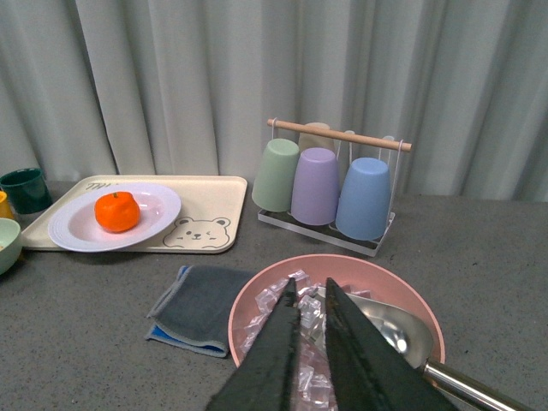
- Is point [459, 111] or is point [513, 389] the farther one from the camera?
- point [459, 111]
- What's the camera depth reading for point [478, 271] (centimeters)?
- 53.3 centimetres
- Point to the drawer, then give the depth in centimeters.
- I can't see the drawer here.
